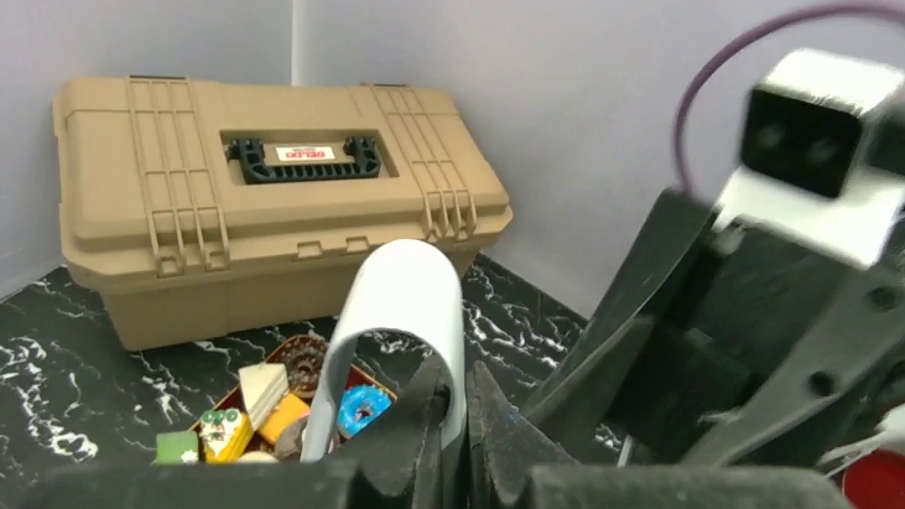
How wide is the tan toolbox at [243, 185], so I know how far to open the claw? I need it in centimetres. Around 26.4 centimetres across.
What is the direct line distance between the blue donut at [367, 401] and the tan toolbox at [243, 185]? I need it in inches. The distance is about 10.6 inches.
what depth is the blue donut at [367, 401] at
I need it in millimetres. The camera is 617 millimetres from the blue donut at [367, 401].
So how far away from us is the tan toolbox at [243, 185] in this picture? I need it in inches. 19.6 inches or so.
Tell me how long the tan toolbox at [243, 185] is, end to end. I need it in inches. Around 16.8 inches long.
